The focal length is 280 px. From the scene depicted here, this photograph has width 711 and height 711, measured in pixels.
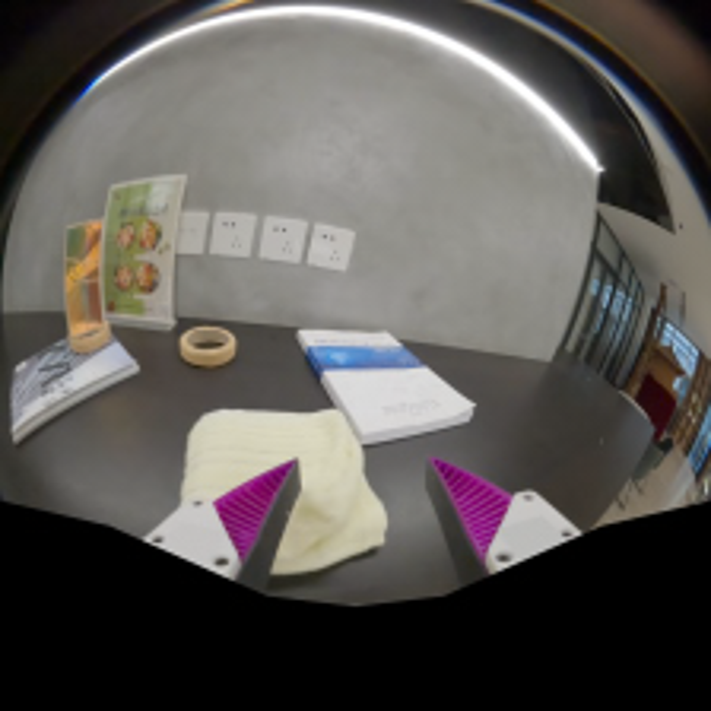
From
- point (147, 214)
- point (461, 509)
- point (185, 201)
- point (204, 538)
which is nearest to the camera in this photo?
point (204, 538)

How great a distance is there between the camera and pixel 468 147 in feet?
1.627

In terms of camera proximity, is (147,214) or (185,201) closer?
(147,214)

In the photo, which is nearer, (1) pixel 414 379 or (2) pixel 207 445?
(2) pixel 207 445

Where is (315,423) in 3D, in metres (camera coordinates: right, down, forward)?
(-0.045, 0.077, 0.301)

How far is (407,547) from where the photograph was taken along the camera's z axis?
21.1cm

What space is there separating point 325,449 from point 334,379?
0.532 ft

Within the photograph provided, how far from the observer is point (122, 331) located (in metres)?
0.407

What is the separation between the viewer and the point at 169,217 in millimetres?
376

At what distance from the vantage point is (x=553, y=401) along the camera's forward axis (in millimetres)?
575

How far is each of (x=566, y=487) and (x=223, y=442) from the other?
1.578 feet

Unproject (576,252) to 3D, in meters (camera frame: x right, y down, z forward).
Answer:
(0.810, -0.377, 0.718)

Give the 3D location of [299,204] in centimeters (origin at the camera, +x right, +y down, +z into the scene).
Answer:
(-11.2, -29.9, 49.0)

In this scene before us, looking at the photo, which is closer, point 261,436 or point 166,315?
point 261,436

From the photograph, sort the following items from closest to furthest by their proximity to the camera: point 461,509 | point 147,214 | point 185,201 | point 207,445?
1. point 461,509
2. point 207,445
3. point 147,214
4. point 185,201

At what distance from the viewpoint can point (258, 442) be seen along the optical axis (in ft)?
0.824

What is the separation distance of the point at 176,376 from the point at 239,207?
0.342 metres

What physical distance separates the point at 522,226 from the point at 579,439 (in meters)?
0.587

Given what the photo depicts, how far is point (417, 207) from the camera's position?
54.9 centimetres

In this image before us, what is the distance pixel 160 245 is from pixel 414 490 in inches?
22.62

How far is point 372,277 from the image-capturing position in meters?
0.602

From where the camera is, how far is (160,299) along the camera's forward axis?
0.442 m

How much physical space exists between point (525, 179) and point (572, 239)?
1.080 feet
